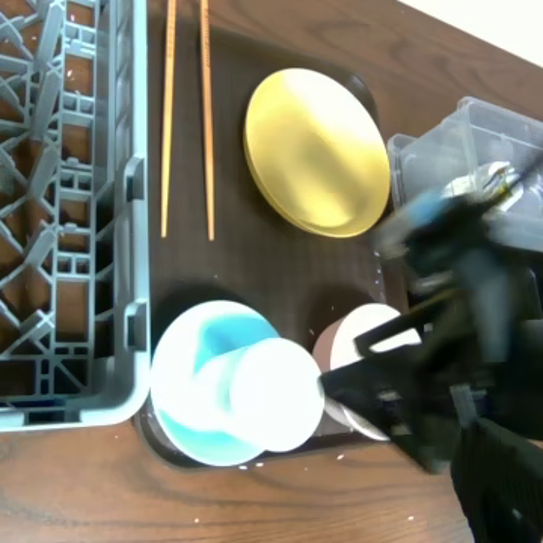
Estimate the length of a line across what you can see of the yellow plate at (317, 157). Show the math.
True size ≈ 18.2 cm
Edges: (288, 70), (343, 236)
Size in pixels = √((343 - 288)² + (236 - 70)²) = 175 px
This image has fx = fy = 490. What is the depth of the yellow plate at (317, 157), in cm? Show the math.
Depth = focal length · true size / size in pixels = 490 · 18.2 / 175 = 51.0 cm
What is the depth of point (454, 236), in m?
0.221
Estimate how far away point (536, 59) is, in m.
0.785
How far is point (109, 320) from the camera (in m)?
0.348
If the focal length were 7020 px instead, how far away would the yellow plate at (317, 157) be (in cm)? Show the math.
Depth = focal length · true size / size in pixels = 7020 · 18.2 / 175 = 730.1 cm
